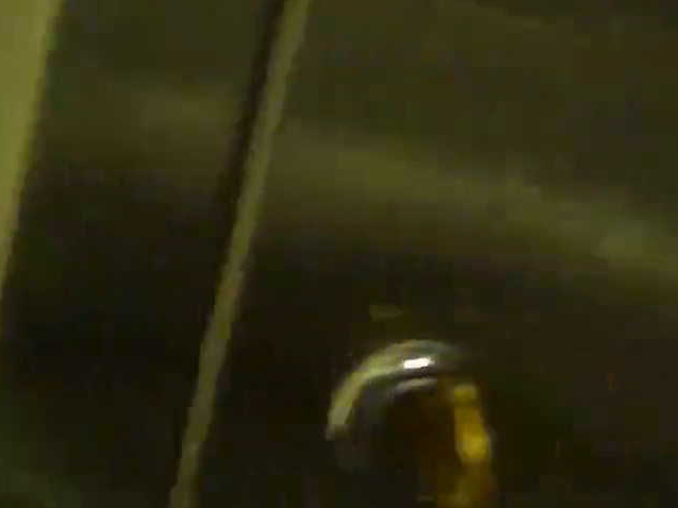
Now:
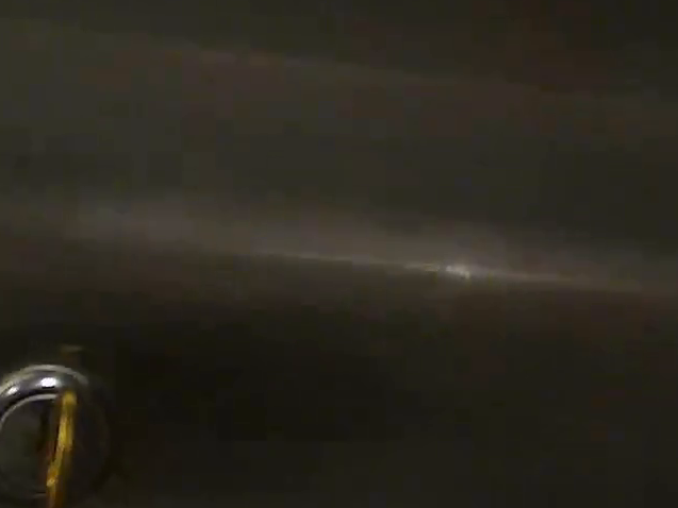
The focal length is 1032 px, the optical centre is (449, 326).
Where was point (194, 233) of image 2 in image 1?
[612, 224]
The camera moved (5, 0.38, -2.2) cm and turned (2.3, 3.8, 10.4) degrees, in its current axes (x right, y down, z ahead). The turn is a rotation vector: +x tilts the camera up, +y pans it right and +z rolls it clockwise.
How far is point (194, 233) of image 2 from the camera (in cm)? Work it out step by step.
Same point in image 1: (612, 224)
Lens distortion: small
Corrected for the turn = (612, 224) rotated by (-2.3, -3.8, -10.4) degrees = (525, 245)
Disparity in x = 525 − 194 = 331 px
Pixels from centre = 525 − 449 = 76 px
Depth = (focal length × move right − pixels from centre × move ahead) ÷ disparity = (1032 × 5 − 76 × (-2.2)) ÷ 331 = (5160 − (-167.2)) ÷ 331 = 5327.2 ÷ 331 = 16.1 cm
